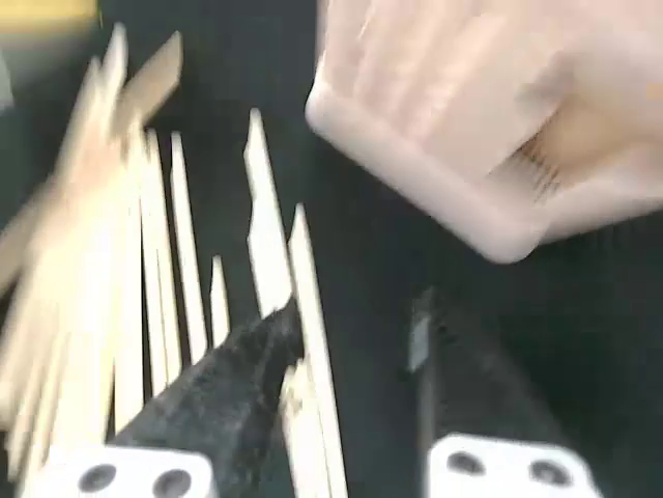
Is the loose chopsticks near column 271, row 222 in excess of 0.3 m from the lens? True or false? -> false
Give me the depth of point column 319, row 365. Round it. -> 0.22 m
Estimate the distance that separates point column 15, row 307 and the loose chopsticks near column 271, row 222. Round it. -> 0.12 m
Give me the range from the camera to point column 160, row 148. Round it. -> 0.23 m
